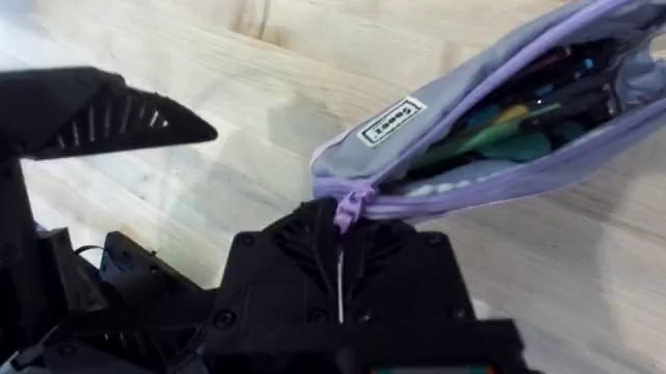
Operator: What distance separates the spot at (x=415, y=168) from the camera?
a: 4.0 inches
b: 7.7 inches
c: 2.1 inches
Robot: b: 7.7 inches
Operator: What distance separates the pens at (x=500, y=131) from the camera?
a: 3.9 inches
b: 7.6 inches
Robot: b: 7.6 inches
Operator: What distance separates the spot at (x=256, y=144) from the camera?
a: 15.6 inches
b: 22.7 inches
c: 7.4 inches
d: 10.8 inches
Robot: a: 15.6 inches
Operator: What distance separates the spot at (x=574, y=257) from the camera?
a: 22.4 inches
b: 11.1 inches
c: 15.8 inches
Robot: b: 11.1 inches
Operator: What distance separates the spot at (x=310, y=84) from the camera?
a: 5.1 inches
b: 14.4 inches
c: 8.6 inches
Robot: b: 14.4 inches
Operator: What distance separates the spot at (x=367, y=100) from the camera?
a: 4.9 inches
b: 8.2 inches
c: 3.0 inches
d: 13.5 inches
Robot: d: 13.5 inches
